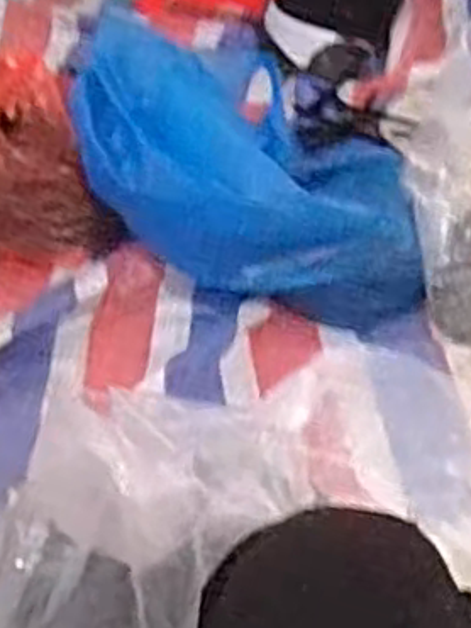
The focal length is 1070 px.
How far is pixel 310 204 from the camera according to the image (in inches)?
45.73

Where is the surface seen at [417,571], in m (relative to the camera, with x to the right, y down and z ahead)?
(0.088, 0.124, 0.511)

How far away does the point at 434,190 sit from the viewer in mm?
1217

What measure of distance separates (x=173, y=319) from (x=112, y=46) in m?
0.327

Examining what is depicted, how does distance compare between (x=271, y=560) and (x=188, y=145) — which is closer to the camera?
(x=271, y=560)

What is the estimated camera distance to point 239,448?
0.761 metres

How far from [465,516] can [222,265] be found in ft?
1.361

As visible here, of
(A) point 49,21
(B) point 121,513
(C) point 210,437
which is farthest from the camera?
(A) point 49,21

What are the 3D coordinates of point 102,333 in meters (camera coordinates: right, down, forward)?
(-0.153, 0.023, 1.242)

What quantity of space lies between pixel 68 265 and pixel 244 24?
1.901 feet

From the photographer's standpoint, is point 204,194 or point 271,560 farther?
point 204,194

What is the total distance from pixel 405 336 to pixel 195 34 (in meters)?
0.706

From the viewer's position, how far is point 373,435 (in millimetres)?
1088

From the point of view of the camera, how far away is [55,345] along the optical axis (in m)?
1.240

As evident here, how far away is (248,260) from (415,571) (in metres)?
0.738

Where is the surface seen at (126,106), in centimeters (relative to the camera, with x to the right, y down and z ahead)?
(-12.5, -23.8, 124.5)

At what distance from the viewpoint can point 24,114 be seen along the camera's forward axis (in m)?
1.278

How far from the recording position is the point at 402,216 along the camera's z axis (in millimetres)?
1208

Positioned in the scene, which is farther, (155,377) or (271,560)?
(155,377)

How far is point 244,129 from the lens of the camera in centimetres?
120.9

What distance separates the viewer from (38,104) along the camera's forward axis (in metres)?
1.266

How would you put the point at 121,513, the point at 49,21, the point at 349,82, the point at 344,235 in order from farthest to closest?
the point at 49,21, the point at 349,82, the point at 344,235, the point at 121,513

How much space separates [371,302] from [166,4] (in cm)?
74.4
